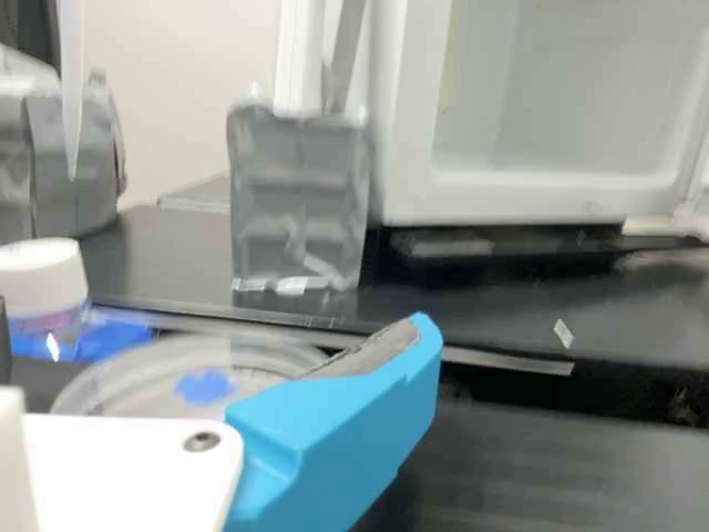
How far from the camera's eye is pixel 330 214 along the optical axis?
32.1 centimetres

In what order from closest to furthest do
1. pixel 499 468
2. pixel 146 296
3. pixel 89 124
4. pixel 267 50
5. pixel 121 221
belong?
pixel 499 468 → pixel 146 296 → pixel 89 124 → pixel 121 221 → pixel 267 50

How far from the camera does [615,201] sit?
44.5 centimetres

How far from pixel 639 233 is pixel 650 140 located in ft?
0.32

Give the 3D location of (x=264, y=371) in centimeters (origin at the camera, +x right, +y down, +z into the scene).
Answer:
(-3.6, 4.1, 18.5)

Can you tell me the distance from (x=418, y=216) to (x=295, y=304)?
0.392 ft

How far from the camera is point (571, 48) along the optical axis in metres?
0.58

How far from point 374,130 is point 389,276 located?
0.11 metres

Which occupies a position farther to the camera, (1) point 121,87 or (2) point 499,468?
(1) point 121,87

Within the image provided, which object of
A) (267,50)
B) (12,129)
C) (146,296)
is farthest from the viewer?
(267,50)

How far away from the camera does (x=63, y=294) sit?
0.781 feet

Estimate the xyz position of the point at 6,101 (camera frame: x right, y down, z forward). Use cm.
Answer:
(-23.5, -11.0, 32.5)

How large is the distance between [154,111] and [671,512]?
990mm

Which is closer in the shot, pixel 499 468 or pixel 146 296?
pixel 499 468

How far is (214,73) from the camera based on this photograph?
0.90 m

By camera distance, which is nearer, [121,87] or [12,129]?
[12,129]

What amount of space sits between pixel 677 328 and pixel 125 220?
1.533 ft

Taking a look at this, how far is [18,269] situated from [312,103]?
0.19 m

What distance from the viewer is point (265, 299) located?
311mm

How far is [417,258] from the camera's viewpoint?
33.1cm

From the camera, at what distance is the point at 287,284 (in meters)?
0.33

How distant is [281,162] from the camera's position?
1.008ft

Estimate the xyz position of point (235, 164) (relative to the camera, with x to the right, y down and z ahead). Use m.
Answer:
(-0.078, -0.064, 0.305)
